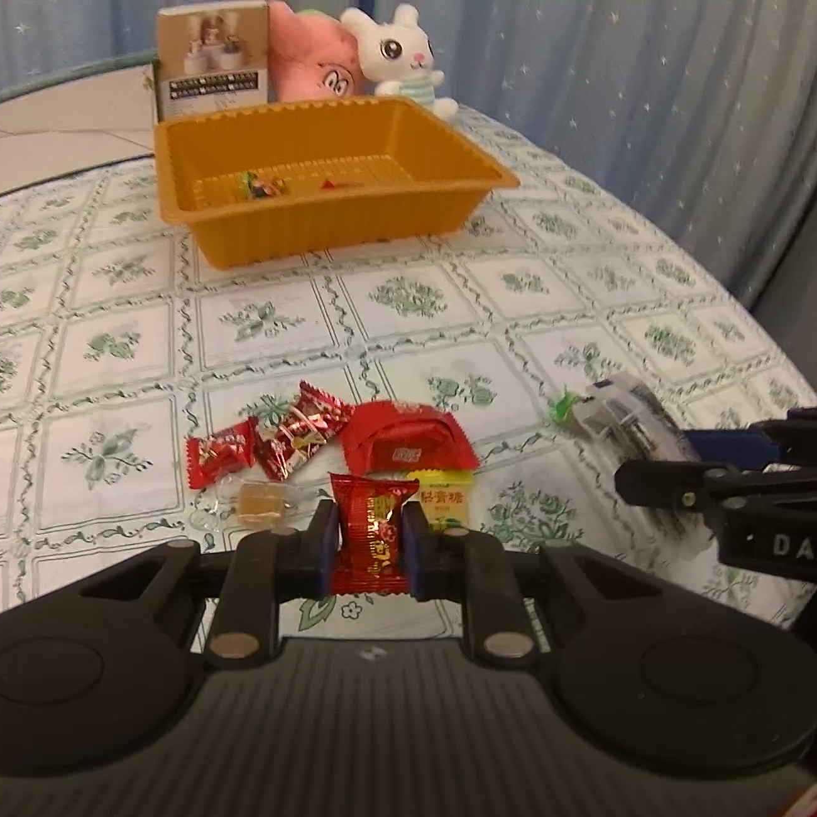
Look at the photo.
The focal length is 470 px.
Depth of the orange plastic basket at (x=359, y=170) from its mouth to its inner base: 6.3 cm
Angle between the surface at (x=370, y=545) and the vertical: 78°
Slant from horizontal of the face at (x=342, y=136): 79°
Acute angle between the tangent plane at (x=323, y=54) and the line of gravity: 21°
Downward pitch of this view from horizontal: 51°
